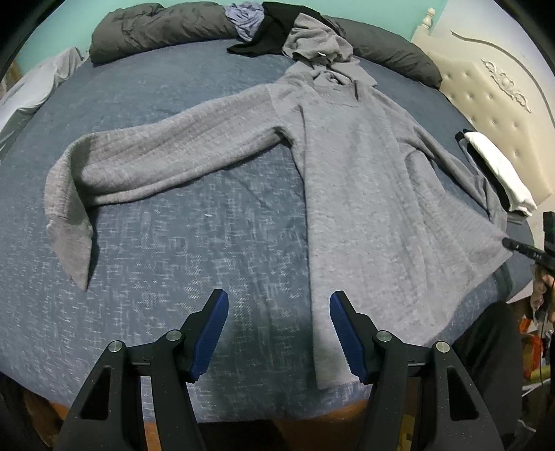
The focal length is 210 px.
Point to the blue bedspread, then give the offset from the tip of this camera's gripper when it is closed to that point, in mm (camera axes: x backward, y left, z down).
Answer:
[173, 277], offset (-85, 117, 12)

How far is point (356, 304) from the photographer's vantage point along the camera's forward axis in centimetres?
23.1

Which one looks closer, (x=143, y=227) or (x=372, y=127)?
(x=143, y=227)

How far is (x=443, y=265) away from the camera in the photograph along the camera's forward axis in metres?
0.285

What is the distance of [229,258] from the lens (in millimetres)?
241

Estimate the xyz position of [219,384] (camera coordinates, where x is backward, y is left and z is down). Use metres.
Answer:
(-0.175, 0.061, 0.152)

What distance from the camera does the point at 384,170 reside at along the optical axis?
1.102ft

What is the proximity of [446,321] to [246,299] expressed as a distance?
0.298 m

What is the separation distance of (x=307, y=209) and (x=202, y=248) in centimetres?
14.2

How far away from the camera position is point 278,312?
0.221 metres

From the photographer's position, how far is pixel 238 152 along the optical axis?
0.292 meters

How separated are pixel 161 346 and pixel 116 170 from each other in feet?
0.854

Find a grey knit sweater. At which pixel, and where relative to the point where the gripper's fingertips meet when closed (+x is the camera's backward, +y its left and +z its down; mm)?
(364, 180), offset (-191, -141, -125)

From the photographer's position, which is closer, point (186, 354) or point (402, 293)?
point (186, 354)

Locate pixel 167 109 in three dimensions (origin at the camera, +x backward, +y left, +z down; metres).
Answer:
(-0.328, 0.220, -0.251)

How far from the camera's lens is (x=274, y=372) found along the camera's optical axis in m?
0.191

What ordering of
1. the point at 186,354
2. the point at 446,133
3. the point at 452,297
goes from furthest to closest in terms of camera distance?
the point at 446,133, the point at 452,297, the point at 186,354

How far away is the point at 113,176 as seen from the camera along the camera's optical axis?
211 mm

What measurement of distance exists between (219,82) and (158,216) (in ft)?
1.223
